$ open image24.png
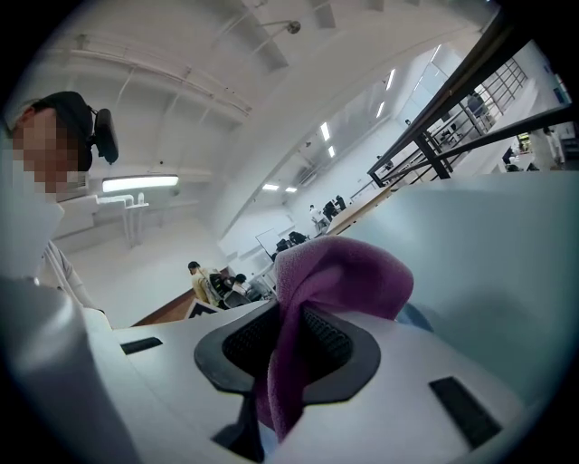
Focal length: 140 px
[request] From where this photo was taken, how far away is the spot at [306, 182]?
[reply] 22.5 feet
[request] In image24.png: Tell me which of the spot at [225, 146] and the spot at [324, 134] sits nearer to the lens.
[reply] the spot at [225, 146]
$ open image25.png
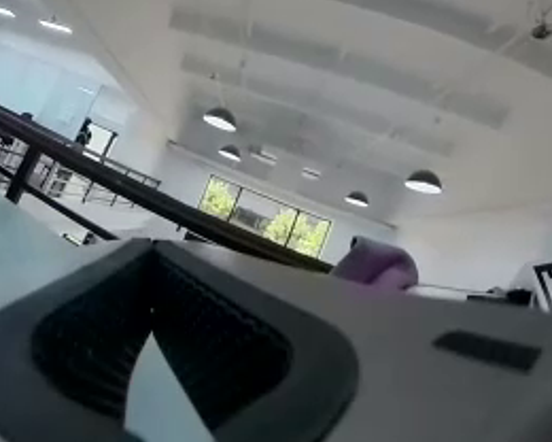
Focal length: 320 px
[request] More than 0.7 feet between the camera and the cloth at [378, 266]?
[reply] yes
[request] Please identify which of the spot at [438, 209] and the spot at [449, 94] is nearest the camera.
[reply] the spot at [449, 94]
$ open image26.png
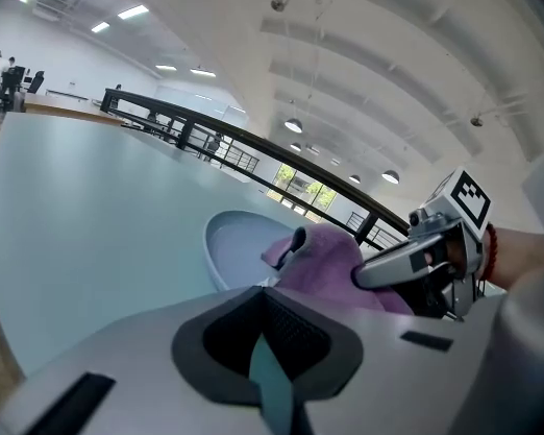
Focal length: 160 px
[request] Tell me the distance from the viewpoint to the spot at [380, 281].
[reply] 0.4 feet
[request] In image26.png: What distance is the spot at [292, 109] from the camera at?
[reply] 17.0 feet
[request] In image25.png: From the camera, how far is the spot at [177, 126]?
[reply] 21.0 feet
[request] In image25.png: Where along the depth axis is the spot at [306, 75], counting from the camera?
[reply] 17.3 feet
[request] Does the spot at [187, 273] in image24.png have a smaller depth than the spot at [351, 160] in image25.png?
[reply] yes
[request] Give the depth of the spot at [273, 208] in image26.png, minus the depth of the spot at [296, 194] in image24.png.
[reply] -21.5 feet
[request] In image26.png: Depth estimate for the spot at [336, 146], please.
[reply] 19.4 feet
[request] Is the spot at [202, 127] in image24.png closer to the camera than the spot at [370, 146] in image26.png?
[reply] yes
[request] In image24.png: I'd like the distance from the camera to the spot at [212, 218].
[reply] 11.0 feet
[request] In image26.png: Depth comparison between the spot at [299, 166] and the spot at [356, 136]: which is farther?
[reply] the spot at [356, 136]
